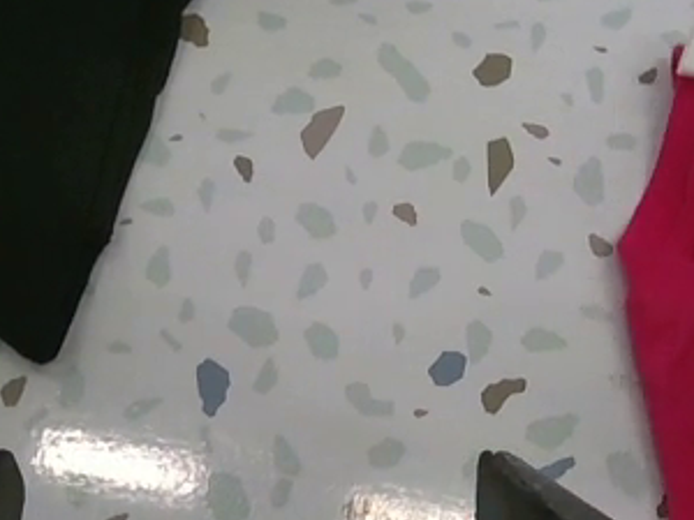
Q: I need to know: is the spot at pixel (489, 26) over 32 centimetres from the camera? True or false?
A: True
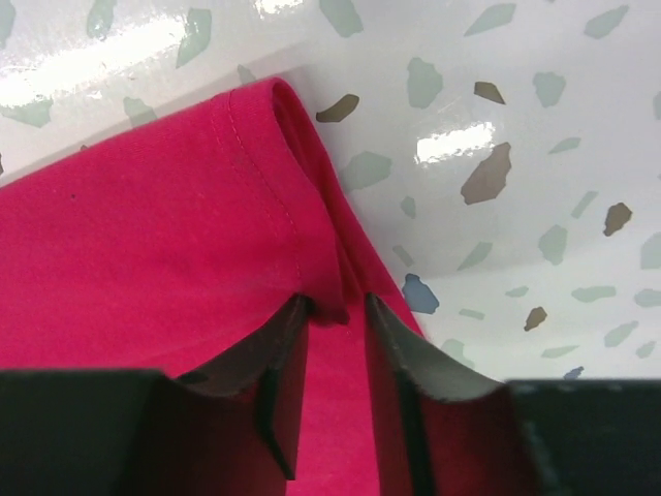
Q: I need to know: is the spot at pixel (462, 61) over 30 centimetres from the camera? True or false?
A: False
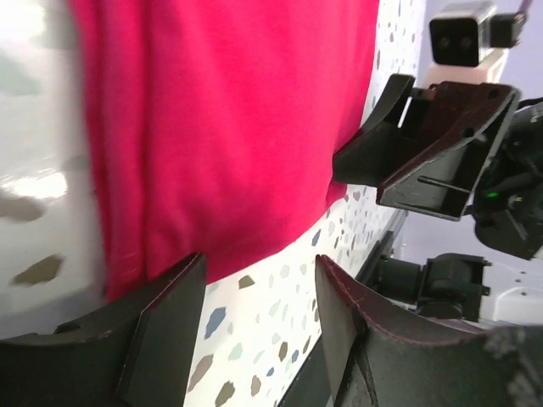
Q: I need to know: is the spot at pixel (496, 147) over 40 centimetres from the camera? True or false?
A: False
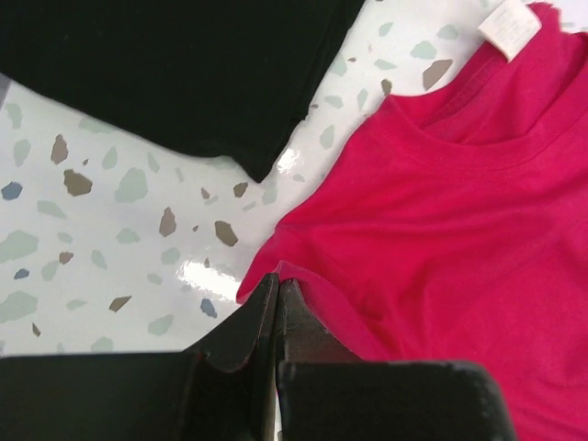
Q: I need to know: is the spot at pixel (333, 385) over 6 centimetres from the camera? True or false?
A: False
